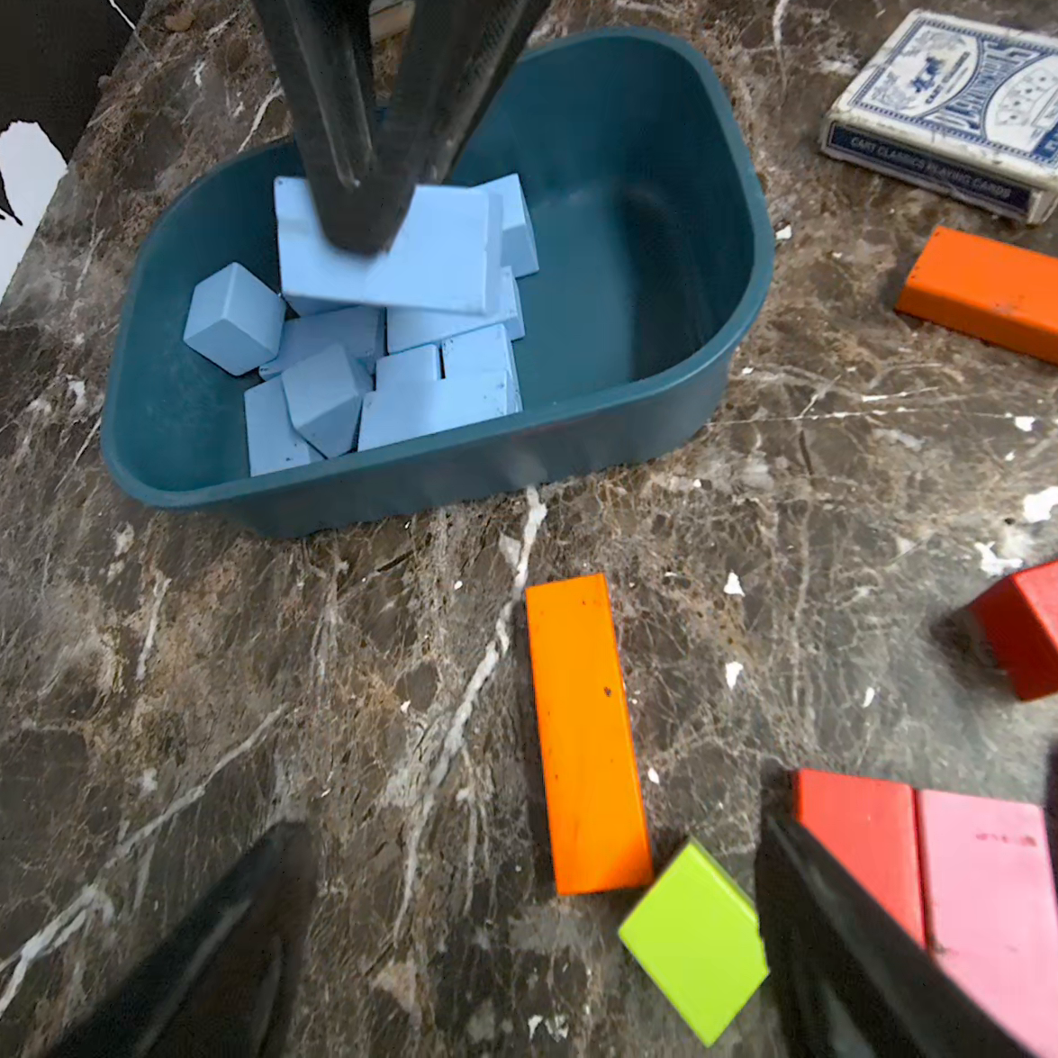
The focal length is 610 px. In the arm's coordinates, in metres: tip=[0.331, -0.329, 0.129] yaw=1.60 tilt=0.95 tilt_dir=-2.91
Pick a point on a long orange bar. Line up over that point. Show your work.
Long orange bar: at (588, 737)
Spot straight below the gripper: (614, 828)
Gap right in the image ≈ -0.006 m
Gap up in the image ≈ 0.024 m
Image right, in the arm's axes = (cos(yaw), sin(yaw)) = (cos(1.60), sin(1.60)) = (-0.029, 1.000)
Image up, in the arm's axes = (-sin(yaw), cos(yaw)) = (-1.000, -0.029)
Move = gap right × image right + gap up × image up = -0.006 × (-0.029, 1.000) + 0.024 × (-1.000, -0.029) = (-0.024, -0.007) m
New position = tip + move = (0.331, -0.329) + (-0.024, -0.007) = (0.307, -0.336) m
Distance to move = √((-0.024)² + (-0.007)²) = 0.025 m
Lined up before moving (within 0.02 m)? 0.025 ≥ 0.02, so no
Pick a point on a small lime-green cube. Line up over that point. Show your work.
Small lime-green cube: at (692, 942)
Spot straight below the gripper: (614, 828)
Gap right in the image ≈ 0.020 m
Gap up in the image ≈ -0.024 m
Image right, in the arm's axes = (cos(yaw), sin(yaw)) = (cos(1.60), sin(1.60)) = (-0.029, 1.000)
Image up, in the arm's axes = (-sin(yaw), cos(yaw)) = (-1.000, -0.029)
Move = gap right × image right + gap up × image up = 0.020 × (-0.029, 1.000) + (-0.024) × (-1.000, -0.029) = (0.023, 0.021) m
New position = tip + move = (0.331, -0.329) + (0.023, 0.021) = (0.354, -0.308) m
Distance to move = √(0.023² + 0.021²) = 0.031 m
Lined up before moving (within 0.02 m)? 0.031 ≥ 0.02, so no
